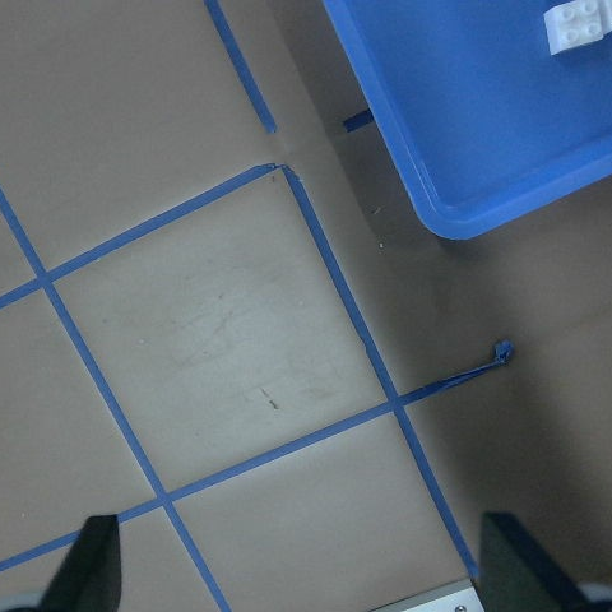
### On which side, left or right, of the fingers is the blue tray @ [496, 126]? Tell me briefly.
Right for the blue tray @ [496, 126].

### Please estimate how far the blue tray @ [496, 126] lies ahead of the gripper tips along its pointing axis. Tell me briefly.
The blue tray @ [496, 126]: 13.3 inches.

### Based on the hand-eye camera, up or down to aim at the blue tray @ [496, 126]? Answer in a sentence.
Shift up, then it points at the blue tray @ [496, 126].

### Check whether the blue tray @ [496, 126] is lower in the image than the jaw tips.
No.

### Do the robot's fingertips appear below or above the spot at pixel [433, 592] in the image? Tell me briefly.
In the image, the robot's fingertips are above the spot at pixel [433, 592].

